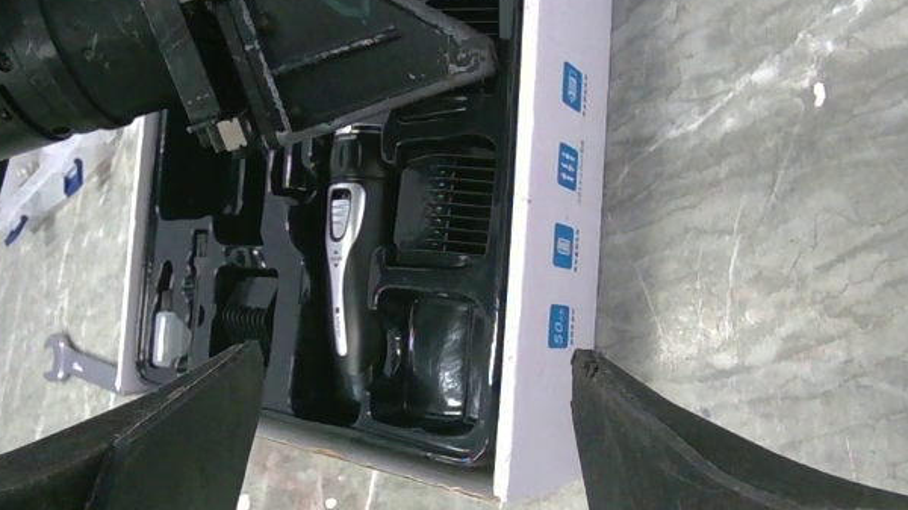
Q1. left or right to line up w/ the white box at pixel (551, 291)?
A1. Right.

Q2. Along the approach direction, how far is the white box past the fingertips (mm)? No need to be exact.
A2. 63 millimeters.

